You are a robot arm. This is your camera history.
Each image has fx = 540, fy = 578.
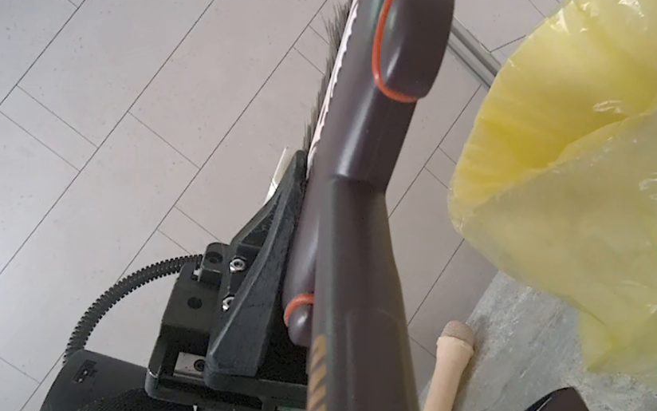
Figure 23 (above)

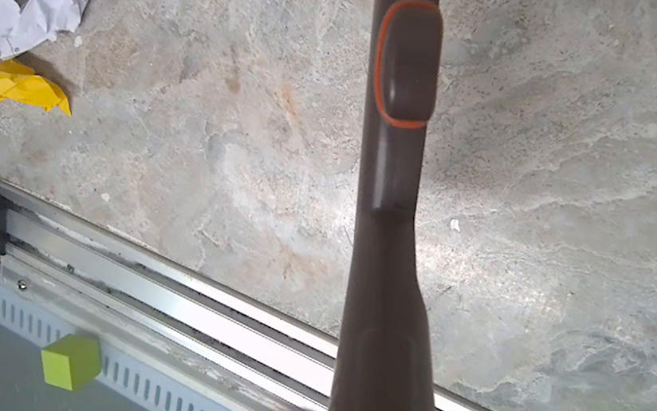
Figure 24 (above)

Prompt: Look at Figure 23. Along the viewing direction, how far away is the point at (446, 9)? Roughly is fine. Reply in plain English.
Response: The camera is separated from the point at (446, 9) by 145mm.

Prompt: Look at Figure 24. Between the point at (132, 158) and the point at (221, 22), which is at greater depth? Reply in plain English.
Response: When the point at (132, 158) and the point at (221, 22) are compared by camera distance, the farther is the point at (132, 158).

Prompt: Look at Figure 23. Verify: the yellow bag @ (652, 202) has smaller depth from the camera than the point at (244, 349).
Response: No.

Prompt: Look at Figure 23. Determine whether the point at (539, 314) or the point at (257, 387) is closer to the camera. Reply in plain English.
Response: Between the point at (539, 314) and the point at (257, 387), the one that comes first in depth is the point at (257, 387).

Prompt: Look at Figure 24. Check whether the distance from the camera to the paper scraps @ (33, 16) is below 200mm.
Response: No.

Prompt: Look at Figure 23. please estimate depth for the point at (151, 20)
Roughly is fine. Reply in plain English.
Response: The scene depth at the point at (151, 20) is 763mm.

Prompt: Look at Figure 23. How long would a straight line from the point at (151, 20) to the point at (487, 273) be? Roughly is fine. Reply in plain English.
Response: The 3D distance between the point at (151, 20) and the point at (487, 273) comes to 626mm.

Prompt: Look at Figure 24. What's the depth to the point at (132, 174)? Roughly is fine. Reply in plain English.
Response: By my estimate, the point at (132, 174) is 418mm from the camera.

